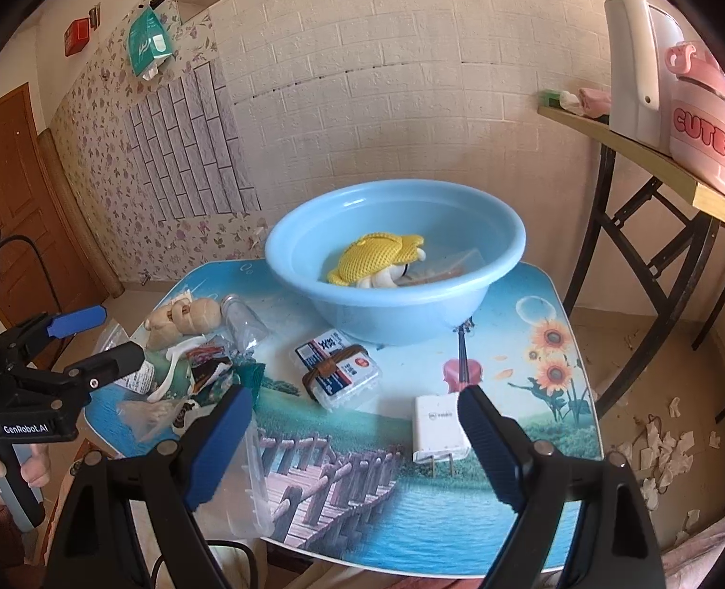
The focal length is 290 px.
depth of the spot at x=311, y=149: 0.780 m
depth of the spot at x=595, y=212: 0.539 m
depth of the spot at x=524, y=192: 0.683 m
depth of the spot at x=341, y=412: 0.225 m
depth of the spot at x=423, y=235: 0.379 m
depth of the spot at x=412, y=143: 0.697 m
